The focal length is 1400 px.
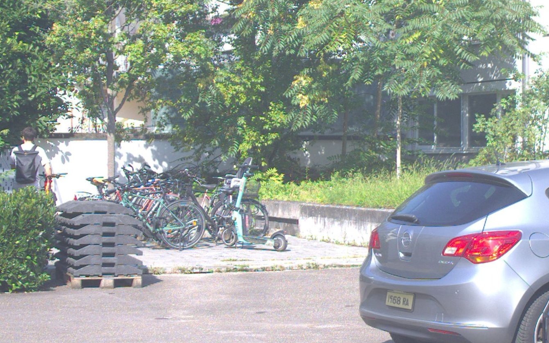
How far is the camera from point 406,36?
2617 cm

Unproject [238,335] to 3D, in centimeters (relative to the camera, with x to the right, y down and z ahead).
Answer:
(-31, 140, 1211)

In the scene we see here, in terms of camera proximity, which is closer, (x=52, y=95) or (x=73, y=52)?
(x=73, y=52)

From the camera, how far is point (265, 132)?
25.3 m

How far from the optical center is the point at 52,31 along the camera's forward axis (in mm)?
28316

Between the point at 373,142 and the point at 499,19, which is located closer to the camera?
the point at 499,19

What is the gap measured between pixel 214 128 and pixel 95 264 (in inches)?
491

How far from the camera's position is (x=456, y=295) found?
9.03m

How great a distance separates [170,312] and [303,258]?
5.12m

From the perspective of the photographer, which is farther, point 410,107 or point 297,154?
point 297,154

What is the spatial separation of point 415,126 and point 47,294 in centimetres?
1179

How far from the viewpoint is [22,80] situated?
2775 centimetres

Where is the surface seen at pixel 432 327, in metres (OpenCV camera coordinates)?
(1.06, 1.04, 9.35)

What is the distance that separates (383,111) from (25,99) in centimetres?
697

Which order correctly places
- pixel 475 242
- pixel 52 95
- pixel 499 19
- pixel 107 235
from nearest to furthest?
pixel 475 242, pixel 107 235, pixel 499 19, pixel 52 95

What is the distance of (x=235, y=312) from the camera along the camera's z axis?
553 inches

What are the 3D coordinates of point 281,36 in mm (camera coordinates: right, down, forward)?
(130, -2346, 24476)

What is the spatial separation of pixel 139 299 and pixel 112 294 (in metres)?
0.43

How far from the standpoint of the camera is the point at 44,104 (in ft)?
92.8

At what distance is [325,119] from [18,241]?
10.3 metres

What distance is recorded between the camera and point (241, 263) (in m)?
18.3

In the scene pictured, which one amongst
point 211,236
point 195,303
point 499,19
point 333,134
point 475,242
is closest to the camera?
point 475,242

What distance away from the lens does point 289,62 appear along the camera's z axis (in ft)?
83.7
